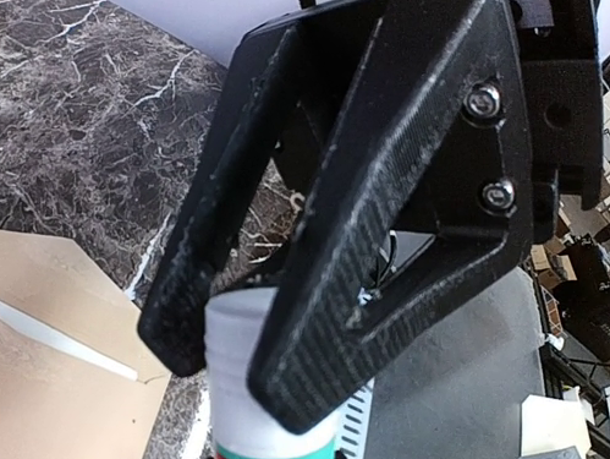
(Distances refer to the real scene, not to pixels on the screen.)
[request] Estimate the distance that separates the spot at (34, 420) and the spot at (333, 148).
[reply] 25.3 centimeters
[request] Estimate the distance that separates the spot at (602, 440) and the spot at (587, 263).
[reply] 297.5 centimeters
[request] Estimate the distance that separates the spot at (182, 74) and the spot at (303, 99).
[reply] 48.8 centimeters
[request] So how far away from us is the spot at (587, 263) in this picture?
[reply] 295.0 centimeters
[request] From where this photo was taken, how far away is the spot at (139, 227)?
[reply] 34.1 centimeters
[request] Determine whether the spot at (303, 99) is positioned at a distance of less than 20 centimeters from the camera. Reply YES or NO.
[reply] YES
